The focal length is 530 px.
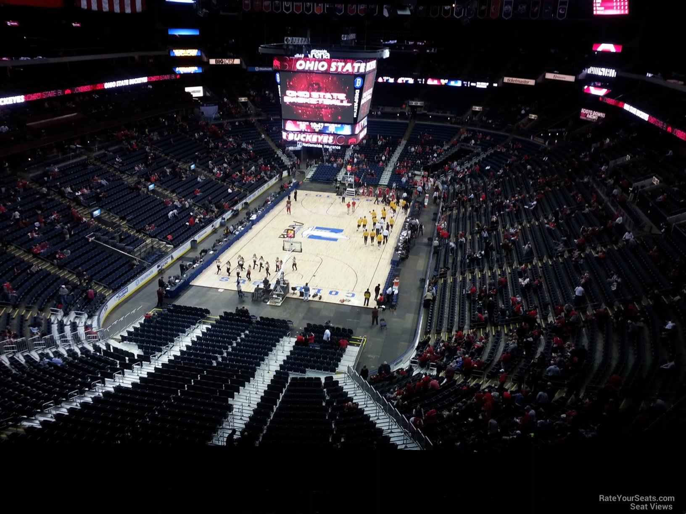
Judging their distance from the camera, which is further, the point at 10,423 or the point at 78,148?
the point at 78,148

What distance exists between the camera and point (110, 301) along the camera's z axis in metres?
24.1

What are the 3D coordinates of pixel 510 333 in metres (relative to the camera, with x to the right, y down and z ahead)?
(6.19, 2.83, 19.41)

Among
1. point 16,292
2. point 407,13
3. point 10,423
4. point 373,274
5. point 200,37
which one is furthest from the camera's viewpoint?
point 200,37

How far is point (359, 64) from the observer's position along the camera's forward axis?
27406 millimetres

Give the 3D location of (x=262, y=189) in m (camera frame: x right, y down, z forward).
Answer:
(-6.55, -5.50, 42.59)

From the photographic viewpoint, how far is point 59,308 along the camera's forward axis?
2230 centimetres

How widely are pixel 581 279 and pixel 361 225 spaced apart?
16786mm

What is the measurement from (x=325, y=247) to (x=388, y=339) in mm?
11315

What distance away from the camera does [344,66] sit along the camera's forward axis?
1084 inches

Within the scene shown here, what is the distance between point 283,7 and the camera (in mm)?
48000

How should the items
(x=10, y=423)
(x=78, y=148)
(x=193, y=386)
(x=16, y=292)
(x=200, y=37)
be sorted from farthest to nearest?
(x=200, y=37)
(x=78, y=148)
(x=16, y=292)
(x=193, y=386)
(x=10, y=423)

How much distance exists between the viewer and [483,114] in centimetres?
5256

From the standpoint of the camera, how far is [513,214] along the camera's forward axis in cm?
3145

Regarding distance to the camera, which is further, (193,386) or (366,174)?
(366,174)

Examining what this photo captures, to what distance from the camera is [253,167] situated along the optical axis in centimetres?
4466

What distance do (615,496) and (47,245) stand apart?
27221 millimetres

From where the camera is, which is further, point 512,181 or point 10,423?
point 512,181

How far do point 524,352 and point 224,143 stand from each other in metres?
36.4

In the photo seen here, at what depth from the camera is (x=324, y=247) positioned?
32.2 m

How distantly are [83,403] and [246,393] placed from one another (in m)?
4.71

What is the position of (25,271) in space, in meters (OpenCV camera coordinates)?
(-14.39, 0.64, 23.81)

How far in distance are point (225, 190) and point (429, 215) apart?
15.3 m
